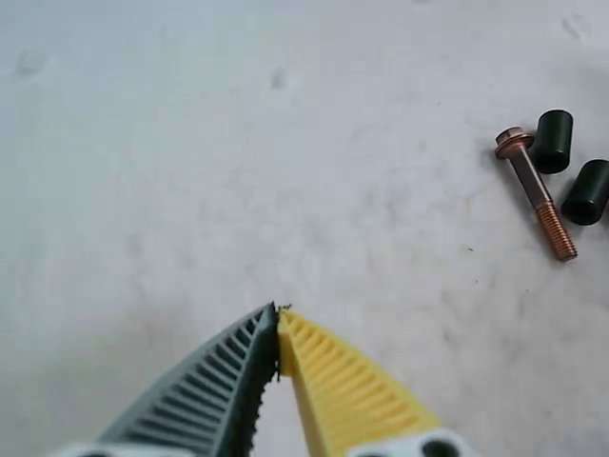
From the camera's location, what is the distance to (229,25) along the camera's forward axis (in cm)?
30.0

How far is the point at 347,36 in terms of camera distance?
29.6 cm

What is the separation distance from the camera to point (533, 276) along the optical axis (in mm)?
205

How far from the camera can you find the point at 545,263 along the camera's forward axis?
0.685 feet

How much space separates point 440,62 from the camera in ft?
0.918

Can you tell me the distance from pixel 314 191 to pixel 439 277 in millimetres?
78

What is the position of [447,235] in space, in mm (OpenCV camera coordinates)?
(71, 3, 217)

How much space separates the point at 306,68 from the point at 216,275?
150mm

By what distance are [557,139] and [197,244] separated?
0.648 feet

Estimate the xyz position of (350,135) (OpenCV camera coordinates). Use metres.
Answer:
(0.026, -0.056, 0.252)

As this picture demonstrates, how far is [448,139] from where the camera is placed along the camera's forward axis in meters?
0.250

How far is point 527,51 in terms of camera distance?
28.5cm

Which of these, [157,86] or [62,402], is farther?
[157,86]

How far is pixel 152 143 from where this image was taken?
24.7 cm

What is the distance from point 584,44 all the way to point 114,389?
1.149 ft

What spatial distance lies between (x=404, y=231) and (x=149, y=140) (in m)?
0.152

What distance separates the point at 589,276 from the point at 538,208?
0.041 metres

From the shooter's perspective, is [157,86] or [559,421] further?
[157,86]

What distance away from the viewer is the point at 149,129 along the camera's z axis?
251 mm

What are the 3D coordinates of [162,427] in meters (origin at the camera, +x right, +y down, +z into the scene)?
(-0.027, 0.037, 0.081)
